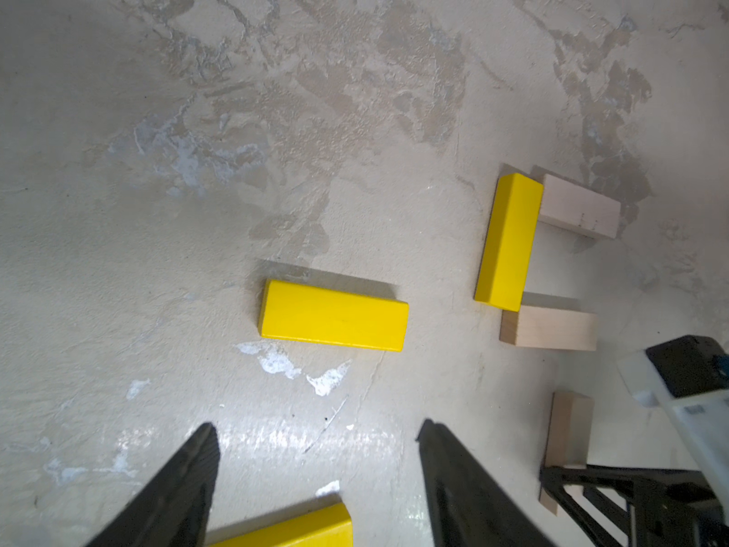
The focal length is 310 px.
- Tell me the sideways offset of the yellow block at (308,314) relative to the end effector.
- Left: 1.2 centimetres.
- How far should the end effector advance along its axis to be level with the yellow block at (308,314)?
(A) 8.3 centimetres (B) 4.2 centimetres
- A
